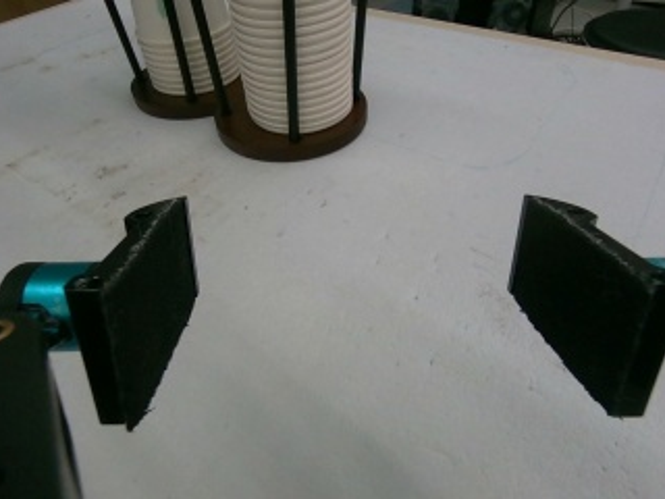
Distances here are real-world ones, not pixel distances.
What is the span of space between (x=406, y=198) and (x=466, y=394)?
11.7cm

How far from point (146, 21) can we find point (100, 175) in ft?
0.370

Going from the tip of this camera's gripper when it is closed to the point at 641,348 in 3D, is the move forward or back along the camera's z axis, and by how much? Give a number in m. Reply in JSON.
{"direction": "back", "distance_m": 0.035}

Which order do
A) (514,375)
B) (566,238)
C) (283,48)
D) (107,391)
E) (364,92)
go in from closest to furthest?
1. (107,391)
2. (566,238)
3. (514,375)
4. (283,48)
5. (364,92)

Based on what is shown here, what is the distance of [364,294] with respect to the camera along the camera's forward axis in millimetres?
206

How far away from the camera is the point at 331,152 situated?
0.949ft

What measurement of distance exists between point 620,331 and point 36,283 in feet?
0.345

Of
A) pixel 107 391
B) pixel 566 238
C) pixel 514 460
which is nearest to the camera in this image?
pixel 107 391

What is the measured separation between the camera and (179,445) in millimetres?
160

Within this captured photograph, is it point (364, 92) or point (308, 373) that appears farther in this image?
point (364, 92)

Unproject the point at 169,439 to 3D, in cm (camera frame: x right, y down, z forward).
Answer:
(-6.0, 6.9, 16.2)

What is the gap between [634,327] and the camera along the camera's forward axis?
77 millimetres

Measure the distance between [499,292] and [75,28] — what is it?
1.772 feet

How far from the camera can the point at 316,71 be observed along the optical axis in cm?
26.2

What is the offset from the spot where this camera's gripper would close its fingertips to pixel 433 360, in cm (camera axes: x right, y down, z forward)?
(3.5, 3.6, 6.8)

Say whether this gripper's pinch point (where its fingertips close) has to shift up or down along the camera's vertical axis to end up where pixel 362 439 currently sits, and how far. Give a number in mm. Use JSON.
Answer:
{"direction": "down", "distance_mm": 59}

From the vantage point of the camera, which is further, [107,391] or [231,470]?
[231,470]

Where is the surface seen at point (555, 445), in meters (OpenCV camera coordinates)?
(0.076, 0.067, 0.155)

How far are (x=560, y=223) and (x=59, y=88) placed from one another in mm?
430

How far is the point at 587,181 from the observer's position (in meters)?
0.256

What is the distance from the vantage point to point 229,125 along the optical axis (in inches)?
11.84

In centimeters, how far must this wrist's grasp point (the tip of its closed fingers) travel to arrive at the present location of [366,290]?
9.7

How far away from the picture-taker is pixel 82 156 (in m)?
0.302

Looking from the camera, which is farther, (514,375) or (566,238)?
(514,375)

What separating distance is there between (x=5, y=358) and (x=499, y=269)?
0.644 ft

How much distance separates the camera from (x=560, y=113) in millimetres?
312

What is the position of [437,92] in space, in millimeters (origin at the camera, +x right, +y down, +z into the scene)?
(79, -118, 341)
